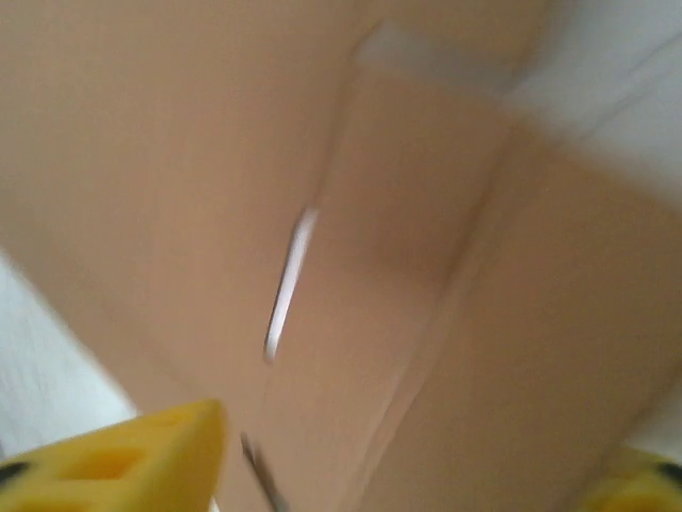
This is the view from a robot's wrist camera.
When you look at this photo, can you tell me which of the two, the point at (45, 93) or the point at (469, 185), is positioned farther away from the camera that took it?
point at (45, 93)

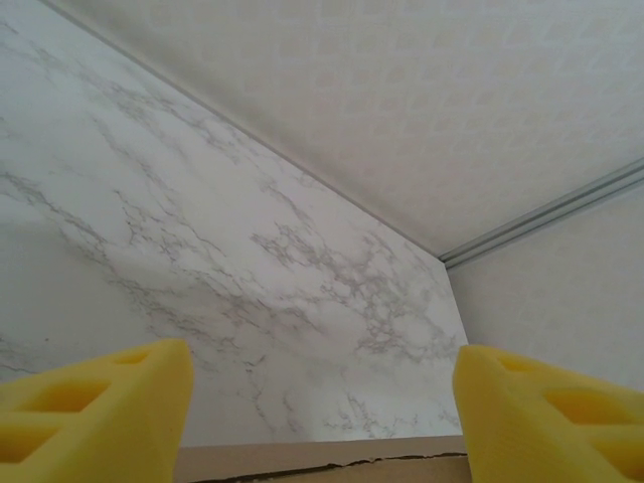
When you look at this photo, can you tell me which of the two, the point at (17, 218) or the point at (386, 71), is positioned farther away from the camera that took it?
point at (386, 71)

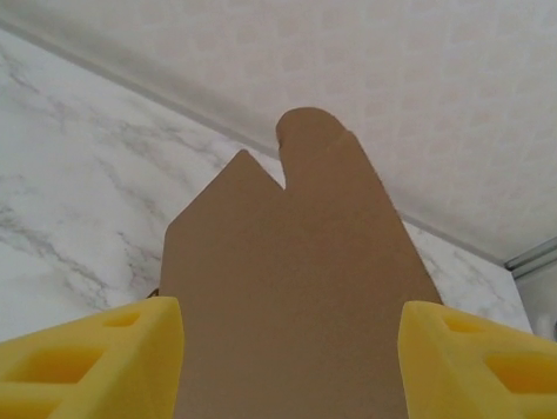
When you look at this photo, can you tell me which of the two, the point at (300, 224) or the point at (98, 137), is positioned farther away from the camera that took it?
point at (98, 137)

